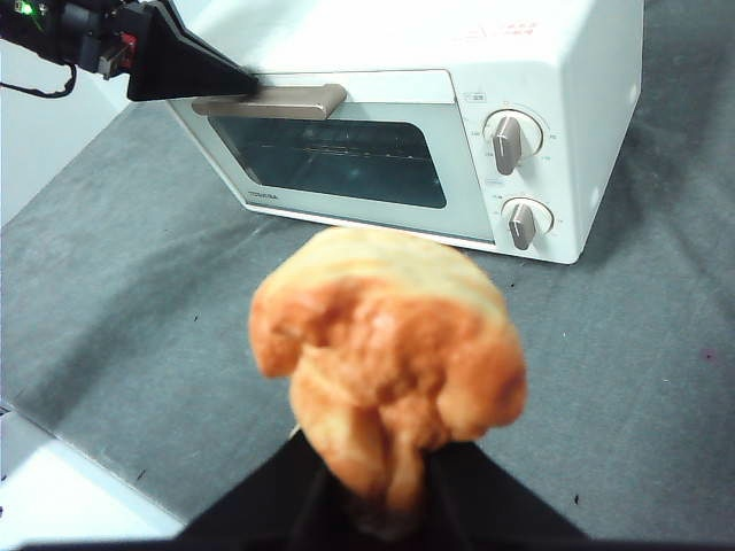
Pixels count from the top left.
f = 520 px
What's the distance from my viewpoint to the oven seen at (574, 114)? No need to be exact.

Depth: 31 cm.

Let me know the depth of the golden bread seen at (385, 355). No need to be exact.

About 8 cm.

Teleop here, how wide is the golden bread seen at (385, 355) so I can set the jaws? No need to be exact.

My estimate is 4 cm.

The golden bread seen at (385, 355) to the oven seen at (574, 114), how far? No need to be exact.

About 27 cm.

